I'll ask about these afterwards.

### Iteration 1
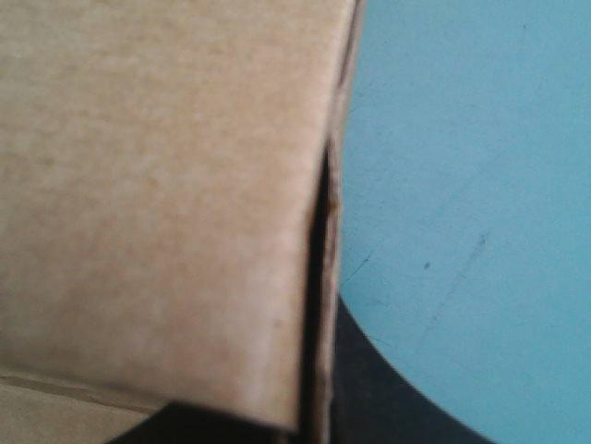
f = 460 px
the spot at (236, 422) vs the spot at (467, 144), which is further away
Probably the spot at (467, 144).


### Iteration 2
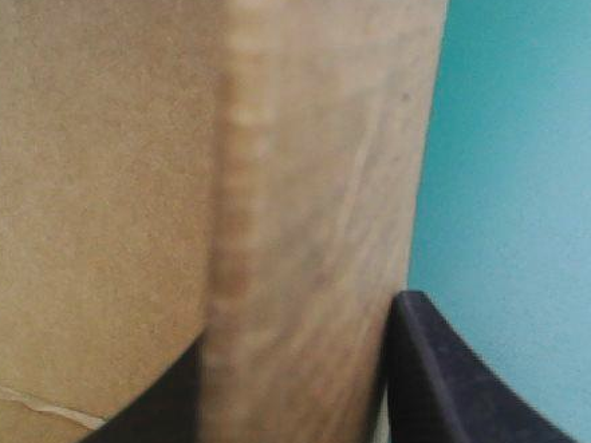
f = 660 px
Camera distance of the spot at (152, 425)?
7.9 cm.

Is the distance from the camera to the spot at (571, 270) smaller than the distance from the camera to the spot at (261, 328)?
No.

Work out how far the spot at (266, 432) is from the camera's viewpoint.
About 7.8 cm.


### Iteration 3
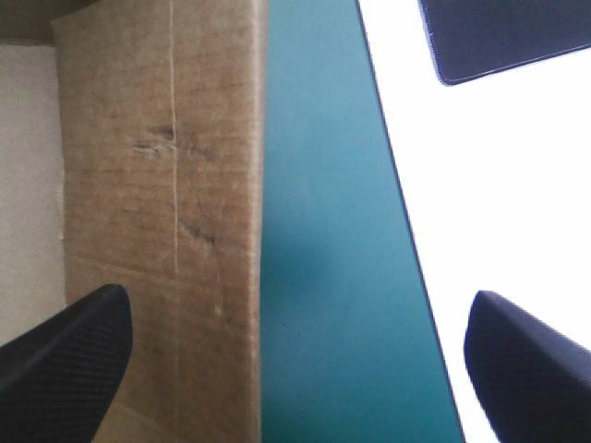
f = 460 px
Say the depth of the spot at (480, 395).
About 11.4 cm from the camera.

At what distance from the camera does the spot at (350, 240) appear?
Somewhere near 23.0 cm.


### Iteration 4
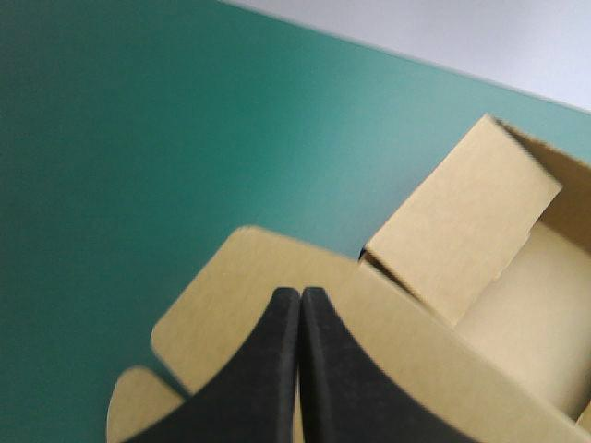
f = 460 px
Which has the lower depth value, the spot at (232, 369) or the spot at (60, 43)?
The spot at (232, 369) is the nearer one.

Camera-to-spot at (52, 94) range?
58.1 cm.

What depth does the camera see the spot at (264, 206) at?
It's about 50.1 cm away.

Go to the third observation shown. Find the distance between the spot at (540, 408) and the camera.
About 9.0 cm.

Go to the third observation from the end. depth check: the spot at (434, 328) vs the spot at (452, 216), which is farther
The spot at (452, 216) is further away.

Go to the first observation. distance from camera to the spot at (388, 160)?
About 28.4 cm from the camera.

